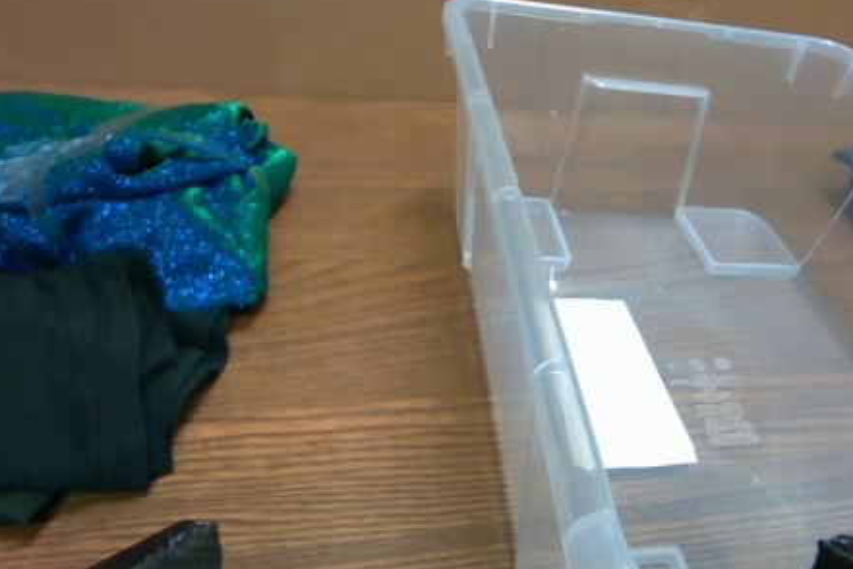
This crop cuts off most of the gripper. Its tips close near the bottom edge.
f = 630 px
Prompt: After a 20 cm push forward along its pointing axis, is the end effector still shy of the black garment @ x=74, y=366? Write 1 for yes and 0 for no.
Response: 0

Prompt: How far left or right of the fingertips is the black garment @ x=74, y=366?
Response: 18.1 cm left.

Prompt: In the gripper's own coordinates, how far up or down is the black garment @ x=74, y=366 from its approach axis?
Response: 5.0 cm down.

